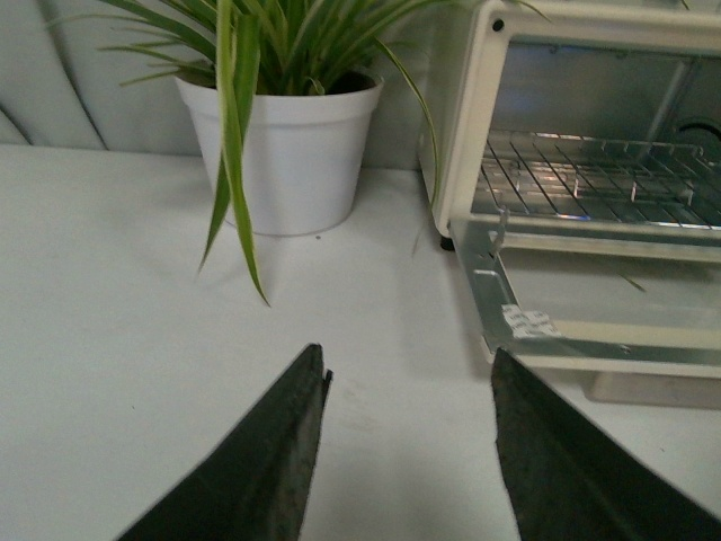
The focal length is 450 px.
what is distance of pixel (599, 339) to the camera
about 0.261 m

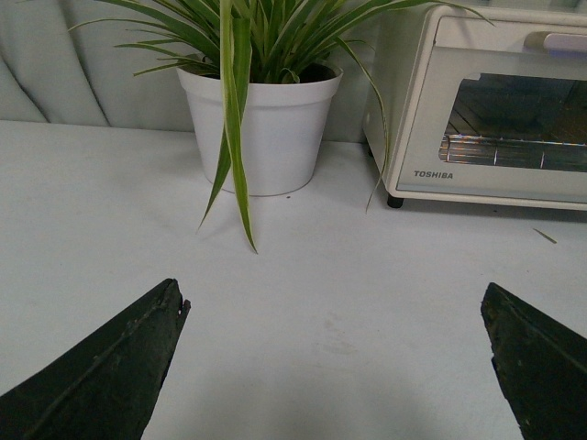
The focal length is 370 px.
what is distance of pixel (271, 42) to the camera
about 0.357 m

